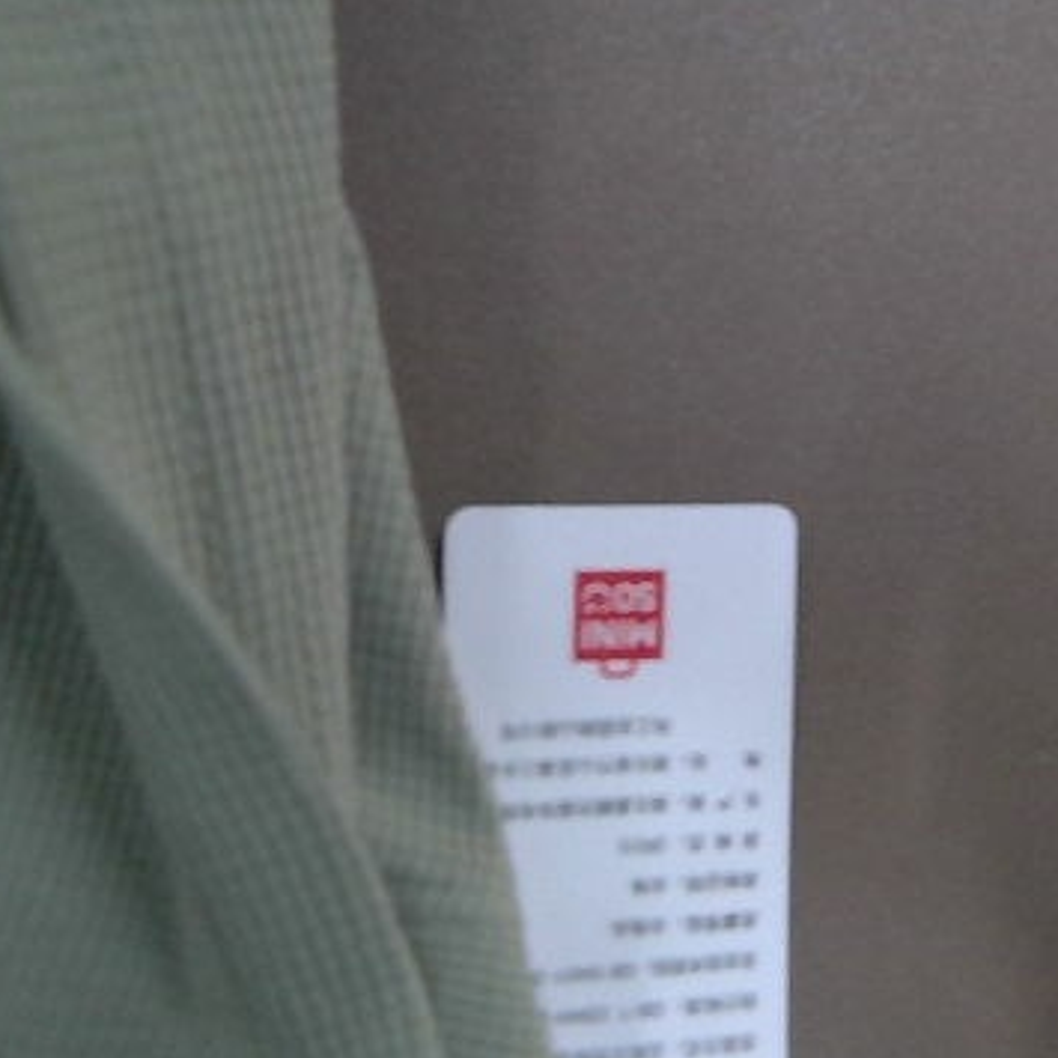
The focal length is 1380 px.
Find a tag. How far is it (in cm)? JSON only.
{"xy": [621, 636], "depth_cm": 15.8}
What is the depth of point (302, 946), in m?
0.135
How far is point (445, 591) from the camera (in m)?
0.153
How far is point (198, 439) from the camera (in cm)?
13.6
